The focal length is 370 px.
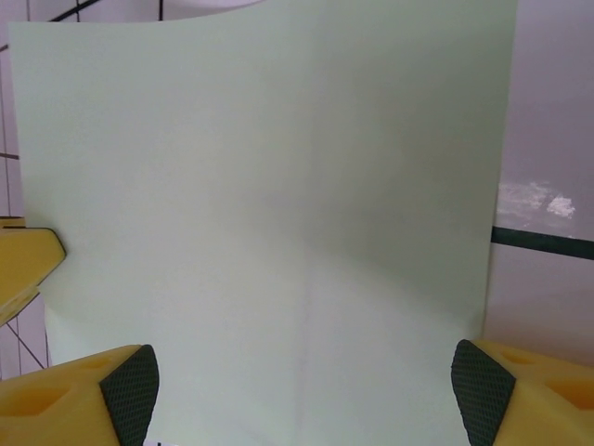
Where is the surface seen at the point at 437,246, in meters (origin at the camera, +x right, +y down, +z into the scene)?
(0.038, 0.005, 0.099)

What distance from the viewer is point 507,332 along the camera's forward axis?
90 mm

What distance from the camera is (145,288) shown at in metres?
0.201

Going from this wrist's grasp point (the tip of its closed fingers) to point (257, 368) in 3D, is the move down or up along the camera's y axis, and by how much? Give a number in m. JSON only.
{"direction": "down", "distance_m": 0.024}

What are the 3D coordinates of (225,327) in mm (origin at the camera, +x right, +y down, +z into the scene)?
(-31, 44, 162)

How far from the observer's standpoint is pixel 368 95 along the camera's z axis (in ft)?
0.353

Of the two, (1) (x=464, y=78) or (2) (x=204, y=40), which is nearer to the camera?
(1) (x=464, y=78)

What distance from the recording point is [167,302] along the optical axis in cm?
19.1

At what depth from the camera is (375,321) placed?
113 millimetres

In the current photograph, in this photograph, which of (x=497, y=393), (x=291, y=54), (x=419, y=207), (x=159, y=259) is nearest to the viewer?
(x=497, y=393)

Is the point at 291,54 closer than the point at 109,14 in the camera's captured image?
Yes

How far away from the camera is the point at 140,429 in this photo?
86 millimetres

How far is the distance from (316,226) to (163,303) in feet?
0.365

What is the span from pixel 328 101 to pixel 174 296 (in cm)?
12.6

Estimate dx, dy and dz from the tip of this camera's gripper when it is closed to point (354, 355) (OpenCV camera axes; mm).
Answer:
(17, 8, 26)

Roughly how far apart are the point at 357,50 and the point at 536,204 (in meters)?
0.065

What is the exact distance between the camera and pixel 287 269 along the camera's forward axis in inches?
5.31

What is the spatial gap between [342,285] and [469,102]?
6.4 cm

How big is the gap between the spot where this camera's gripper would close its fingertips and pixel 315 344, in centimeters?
3.7

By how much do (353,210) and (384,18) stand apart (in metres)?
0.055

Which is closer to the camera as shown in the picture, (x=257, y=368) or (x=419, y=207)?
(x=419, y=207)

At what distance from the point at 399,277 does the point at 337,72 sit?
65 millimetres

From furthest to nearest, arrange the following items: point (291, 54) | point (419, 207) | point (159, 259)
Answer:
1. point (159, 259)
2. point (291, 54)
3. point (419, 207)

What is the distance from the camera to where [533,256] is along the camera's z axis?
0.278ft

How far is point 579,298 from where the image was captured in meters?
0.080

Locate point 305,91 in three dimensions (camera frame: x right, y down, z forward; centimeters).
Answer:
(0.3, -4.5, 12.2)

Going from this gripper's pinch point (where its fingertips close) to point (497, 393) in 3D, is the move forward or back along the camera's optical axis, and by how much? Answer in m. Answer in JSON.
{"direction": "back", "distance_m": 0.019}
